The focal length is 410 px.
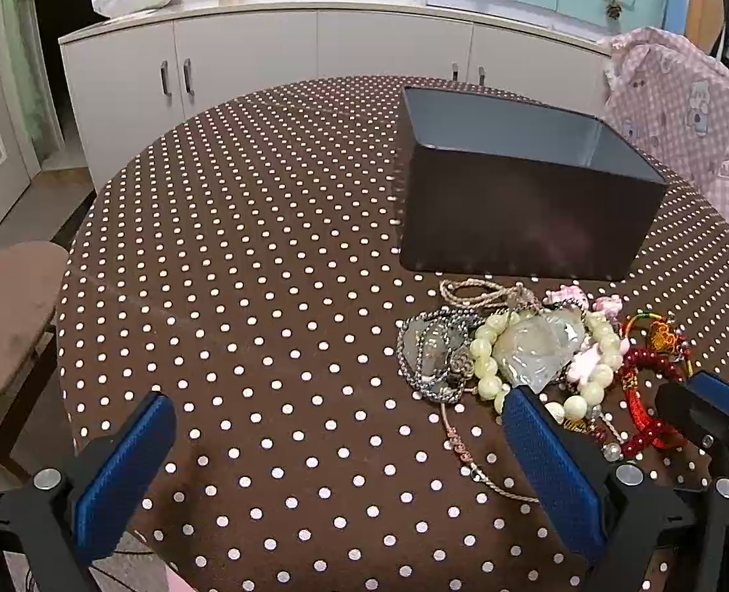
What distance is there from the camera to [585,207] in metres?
0.174

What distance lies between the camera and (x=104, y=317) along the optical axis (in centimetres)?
16.4

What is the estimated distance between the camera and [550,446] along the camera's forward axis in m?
0.084

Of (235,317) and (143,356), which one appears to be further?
(235,317)

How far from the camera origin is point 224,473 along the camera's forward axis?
122 mm

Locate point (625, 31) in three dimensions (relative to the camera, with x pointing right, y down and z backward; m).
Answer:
(0.764, -0.736, -0.796)

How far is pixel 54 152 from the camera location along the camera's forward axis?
5.707 feet

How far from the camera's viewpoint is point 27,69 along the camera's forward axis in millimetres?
1305

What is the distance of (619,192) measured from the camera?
0.545 ft

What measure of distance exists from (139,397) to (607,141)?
0.295 m

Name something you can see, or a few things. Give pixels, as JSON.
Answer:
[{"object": "grey metal chain", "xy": [433, 352]}, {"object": "thin chain", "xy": [457, 443]}]

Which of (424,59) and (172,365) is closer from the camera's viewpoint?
(172,365)

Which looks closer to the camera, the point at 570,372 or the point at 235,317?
the point at 570,372

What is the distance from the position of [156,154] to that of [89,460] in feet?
0.928

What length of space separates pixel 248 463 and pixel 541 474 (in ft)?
0.302

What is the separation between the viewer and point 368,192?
0.828 feet

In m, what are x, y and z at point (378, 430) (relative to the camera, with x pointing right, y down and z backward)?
(0.005, 0.048, -0.140)

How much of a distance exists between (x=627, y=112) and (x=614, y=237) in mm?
987
